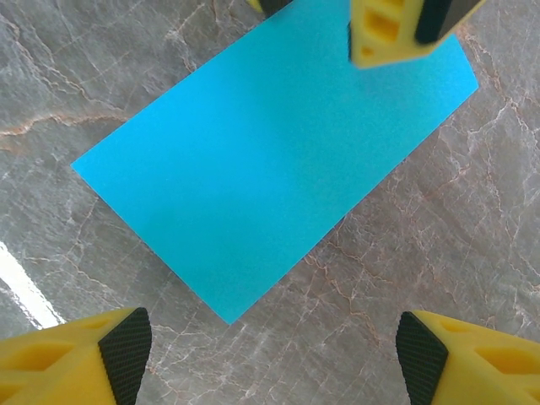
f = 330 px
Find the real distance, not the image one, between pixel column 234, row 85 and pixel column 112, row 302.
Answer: Approximately 11 centimeters.
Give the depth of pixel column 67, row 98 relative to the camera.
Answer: Approximately 13 centimeters.
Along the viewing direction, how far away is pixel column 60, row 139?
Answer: That's 13 centimeters.
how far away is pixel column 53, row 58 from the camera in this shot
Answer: The depth is 12 centimeters.
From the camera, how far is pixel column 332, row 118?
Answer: 15 centimeters.
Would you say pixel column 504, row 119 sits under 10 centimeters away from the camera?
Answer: no
